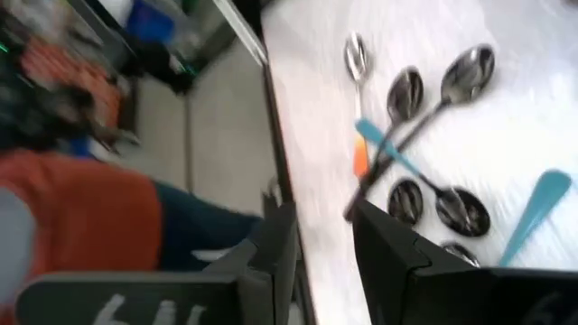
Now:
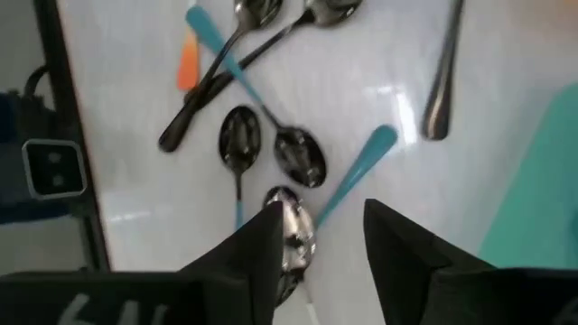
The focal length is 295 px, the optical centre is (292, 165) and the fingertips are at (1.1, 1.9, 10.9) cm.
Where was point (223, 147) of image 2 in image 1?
[392, 214]
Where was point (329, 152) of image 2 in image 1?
[491, 204]
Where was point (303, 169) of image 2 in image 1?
[463, 220]
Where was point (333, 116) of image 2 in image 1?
[489, 173]
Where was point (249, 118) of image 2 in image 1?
[410, 188]
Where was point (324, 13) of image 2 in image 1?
[457, 94]
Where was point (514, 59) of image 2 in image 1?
out of view
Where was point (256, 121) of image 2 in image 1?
[416, 189]
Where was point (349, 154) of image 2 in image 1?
[515, 204]
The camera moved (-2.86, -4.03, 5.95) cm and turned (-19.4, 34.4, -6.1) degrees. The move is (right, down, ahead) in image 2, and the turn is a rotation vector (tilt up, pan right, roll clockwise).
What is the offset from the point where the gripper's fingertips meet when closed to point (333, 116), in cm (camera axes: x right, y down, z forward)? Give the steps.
Same point in image 1: (489, 173)
Lens distortion: small
Corrected for the turn = (489, 173) rotated by (19.4, -34.4, 6.1) degrees = (294, 84)
Parallax in x = 294 - 333 = -39 px
Pixels from centre = 294 - 292 = 2 px
Depth = (focal length * move right - pixels from centre * move ahead) / parallax = (295 * (-2.86) - 2 * 5.95) / (-39) = (-843.7 - 11.9) / (-39) = -855.6 / (-39) = 21.9 cm
Right of the camera = (x - centre x) * depth / focal length = (333 - 292) * 21.9 / 295 = 3.0 cm
Down from the camera = (y - centre y) * depth / focal length = (116 - 165) * 21.9 / 295 = -3.6 cm
From the fingertips = (right, down, depth) - fingertips = (3.0, -3.6, 21.9) - (1.1, 1.9, 10.9) = (1.9, -5.5, 11.0) cm
Would the fingertips close on that exact spot? no
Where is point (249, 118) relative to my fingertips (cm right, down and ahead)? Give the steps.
Same point in image 1: (410, 188)
Lens distortion: small
Corrected for the turn = (410, 188) rotated by (19.4, -34.4, 6.1) degrees = (228, 87)
Parallax in y = 87 - 118 = -31 px
Pixels from centre = 87 - 165 = -78 px
Depth = (focal length * move down - pixels from centre * move ahead) / parallax = (295 * (-4.03) - (-78) * 5.95) / (-31) = (-1188.85 - (-464.1)) / (-31) = -724.75 / (-31) = 23.4 cm
Right of the camera = (x - centre x) * depth / focal length = (249 - 292) * 23.4 / 295 = -3.4 cm
Down from the camera = (y - centre y) * depth / focal length = (118 - 165) * 23.4 / 295 = -3.7 cm
From the fingertips = (right, down, depth) - fingertips = (-3.4, -3.7, 23.4) - (1.1, 1.9, 10.9) = (-4.5, -5.6, 12.5) cm
Would the fingertips close on that exact spot? no
